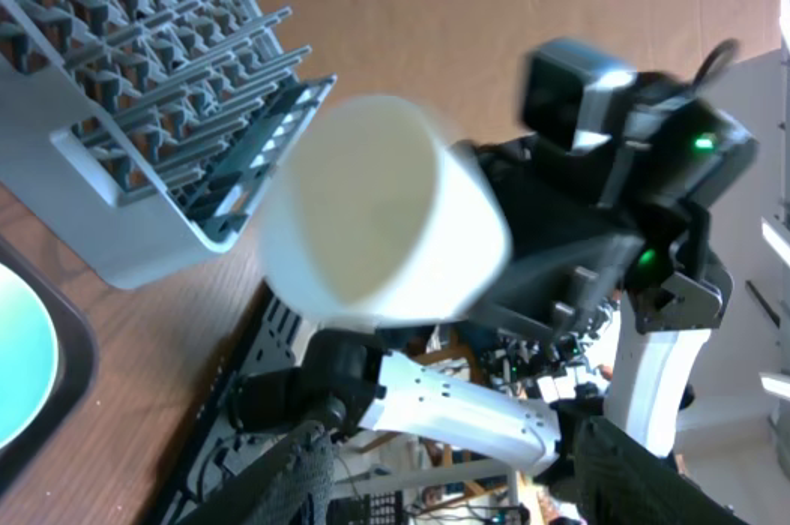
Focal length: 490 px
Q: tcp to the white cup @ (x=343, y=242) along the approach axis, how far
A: about 66 mm
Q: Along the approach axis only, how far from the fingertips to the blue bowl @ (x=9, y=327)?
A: about 178 mm
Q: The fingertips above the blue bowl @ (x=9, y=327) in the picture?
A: no
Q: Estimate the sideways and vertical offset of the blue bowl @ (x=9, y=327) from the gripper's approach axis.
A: left 268 mm, down 89 mm
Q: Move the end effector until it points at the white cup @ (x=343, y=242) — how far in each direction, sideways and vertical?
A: left 31 mm, up 15 mm
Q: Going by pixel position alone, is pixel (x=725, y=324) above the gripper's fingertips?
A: yes
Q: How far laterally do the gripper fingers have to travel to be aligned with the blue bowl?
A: left 268 mm
